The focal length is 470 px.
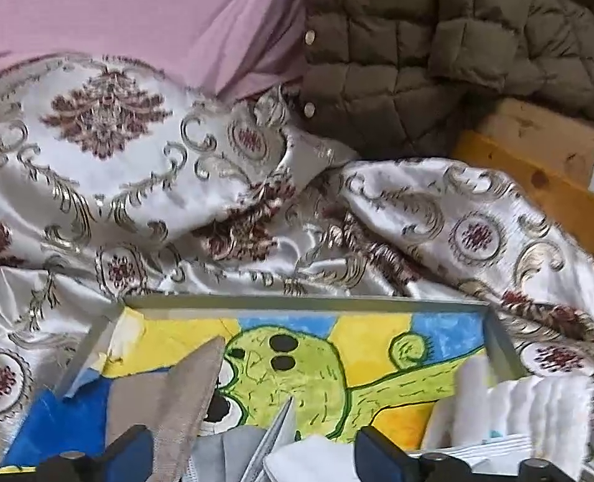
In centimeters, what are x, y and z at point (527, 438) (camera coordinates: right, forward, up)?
(14.2, 23.7, -11.2)

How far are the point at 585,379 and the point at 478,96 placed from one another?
0.523 meters

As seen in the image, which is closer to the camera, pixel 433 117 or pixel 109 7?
pixel 433 117

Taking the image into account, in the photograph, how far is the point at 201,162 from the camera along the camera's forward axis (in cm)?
59.8

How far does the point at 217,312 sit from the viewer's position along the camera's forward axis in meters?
0.446

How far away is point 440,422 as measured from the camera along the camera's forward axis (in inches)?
11.98

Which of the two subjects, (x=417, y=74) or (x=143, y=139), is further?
(x=417, y=74)

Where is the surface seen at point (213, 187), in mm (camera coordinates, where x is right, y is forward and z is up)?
(-104, 580, 69)

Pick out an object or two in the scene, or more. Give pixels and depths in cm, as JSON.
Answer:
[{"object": "shallow cartoon-lined tray", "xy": [298, 304], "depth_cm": 44.3}]

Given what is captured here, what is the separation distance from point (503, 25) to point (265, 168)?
40.8cm

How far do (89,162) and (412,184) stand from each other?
431mm

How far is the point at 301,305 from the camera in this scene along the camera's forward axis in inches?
17.42

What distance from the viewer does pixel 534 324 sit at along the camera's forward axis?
1.362ft

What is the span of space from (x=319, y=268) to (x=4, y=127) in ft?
1.560

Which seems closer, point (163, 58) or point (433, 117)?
point (433, 117)

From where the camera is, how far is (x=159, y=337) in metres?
0.421

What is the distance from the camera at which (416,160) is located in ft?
2.415

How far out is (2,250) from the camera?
1.517 feet
